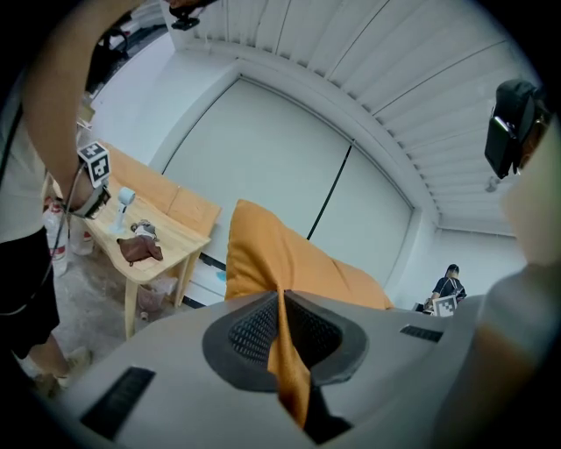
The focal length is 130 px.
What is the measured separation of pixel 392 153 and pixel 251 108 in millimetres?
1897

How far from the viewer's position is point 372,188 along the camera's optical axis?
5.209 ft

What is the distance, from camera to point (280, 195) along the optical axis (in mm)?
1343

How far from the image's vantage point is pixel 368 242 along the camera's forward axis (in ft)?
5.333

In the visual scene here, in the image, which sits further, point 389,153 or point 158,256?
point 389,153

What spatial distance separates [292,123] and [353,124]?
2.517ft

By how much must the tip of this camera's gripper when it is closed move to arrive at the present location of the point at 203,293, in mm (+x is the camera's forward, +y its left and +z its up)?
(928, 700, -561)

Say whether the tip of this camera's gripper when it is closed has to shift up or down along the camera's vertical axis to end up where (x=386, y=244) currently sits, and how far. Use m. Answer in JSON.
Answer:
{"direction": "down", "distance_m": 0.226}

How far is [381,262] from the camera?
68.17 inches

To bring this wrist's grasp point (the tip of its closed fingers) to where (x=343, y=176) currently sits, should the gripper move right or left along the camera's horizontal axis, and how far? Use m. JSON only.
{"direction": "right", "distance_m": 0.768}

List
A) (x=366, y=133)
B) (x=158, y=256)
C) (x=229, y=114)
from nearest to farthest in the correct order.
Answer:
(x=158, y=256)
(x=229, y=114)
(x=366, y=133)

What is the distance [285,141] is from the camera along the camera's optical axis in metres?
1.308

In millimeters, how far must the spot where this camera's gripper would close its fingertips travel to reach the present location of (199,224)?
1097

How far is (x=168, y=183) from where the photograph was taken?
889 mm

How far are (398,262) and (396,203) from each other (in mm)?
996

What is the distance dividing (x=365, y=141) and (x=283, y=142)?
1.117m

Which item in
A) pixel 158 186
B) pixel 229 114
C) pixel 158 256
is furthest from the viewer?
pixel 229 114

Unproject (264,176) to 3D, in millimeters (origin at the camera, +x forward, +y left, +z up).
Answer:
(1296, 157, 505)

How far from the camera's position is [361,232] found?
1.584 metres

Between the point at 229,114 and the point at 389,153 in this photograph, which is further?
the point at 389,153

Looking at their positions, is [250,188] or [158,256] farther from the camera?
[250,188]

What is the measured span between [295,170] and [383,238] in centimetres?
162.7

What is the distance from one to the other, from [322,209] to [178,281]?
60.49 inches

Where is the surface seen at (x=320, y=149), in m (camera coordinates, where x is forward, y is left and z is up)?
(1.393, -0.478, 0.902)

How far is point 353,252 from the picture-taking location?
1578 millimetres

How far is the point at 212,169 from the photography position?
1.190 metres

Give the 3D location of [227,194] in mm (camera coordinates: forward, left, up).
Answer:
(1242, 517, 317)
